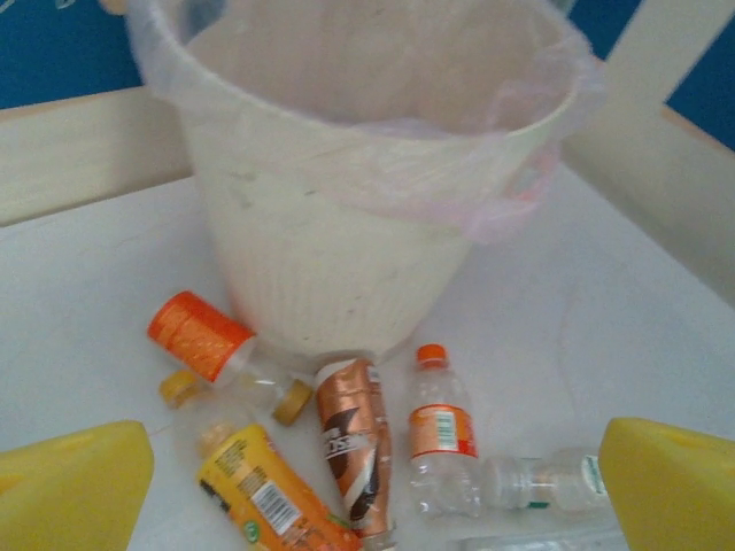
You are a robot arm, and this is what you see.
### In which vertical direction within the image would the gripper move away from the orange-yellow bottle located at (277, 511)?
up

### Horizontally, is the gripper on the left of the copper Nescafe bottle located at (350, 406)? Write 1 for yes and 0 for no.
0

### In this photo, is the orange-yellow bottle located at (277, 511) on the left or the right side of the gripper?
left

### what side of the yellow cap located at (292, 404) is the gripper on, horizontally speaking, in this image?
right

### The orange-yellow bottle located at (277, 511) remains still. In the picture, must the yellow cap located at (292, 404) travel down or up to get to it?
down

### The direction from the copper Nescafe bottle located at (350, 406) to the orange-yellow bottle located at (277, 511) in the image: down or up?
down

